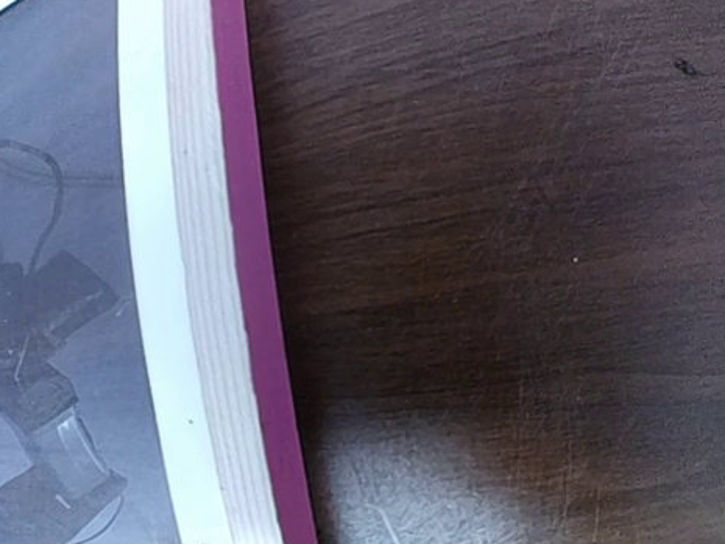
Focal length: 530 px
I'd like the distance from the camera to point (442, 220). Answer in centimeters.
~12 cm

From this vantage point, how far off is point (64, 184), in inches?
~6 in

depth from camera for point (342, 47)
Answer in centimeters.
~13 cm

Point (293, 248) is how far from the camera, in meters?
~0.13 m

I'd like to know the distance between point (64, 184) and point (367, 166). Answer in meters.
~0.10 m

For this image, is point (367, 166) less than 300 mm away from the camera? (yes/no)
yes

